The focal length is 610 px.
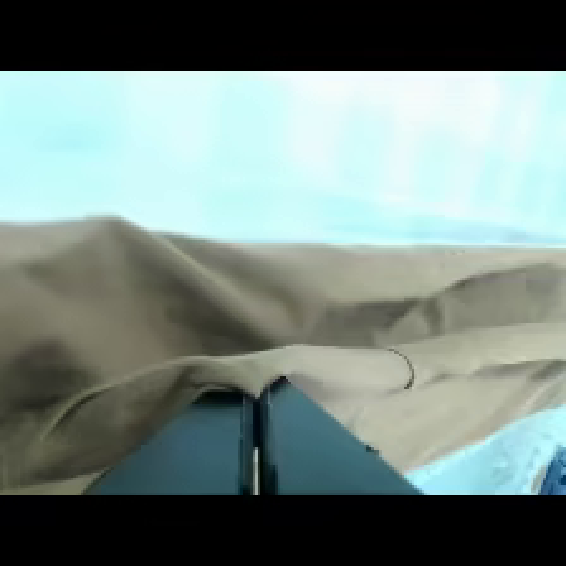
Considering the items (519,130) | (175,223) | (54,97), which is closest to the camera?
(54,97)

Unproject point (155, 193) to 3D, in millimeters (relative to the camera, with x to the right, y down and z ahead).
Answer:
(-39, -36, 218)

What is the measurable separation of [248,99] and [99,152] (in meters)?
0.07

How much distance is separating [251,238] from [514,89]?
0.24m

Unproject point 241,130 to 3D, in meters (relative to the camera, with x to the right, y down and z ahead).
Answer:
(-0.009, -0.064, 0.238)

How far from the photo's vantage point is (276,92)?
0.807 feet

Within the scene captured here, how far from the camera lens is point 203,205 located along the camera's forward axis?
0.23m

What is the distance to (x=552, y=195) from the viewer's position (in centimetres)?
49.3

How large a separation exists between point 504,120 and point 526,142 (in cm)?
4.6

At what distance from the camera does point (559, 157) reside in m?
0.48

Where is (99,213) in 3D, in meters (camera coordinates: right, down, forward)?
(-0.055, -0.027, 0.204)

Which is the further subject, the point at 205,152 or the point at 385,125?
the point at 385,125

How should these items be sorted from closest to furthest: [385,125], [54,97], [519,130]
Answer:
[54,97]
[385,125]
[519,130]

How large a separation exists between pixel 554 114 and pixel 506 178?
0.250ft

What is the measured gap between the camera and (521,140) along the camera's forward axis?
1.389 ft

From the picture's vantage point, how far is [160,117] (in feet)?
0.69

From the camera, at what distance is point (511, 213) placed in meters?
0.45

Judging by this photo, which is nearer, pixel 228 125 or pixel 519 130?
pixel 228 125

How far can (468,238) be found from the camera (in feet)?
1.34

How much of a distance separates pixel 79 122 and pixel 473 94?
0.26 m

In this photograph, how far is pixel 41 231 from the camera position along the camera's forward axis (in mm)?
189

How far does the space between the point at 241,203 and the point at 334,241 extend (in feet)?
0.23
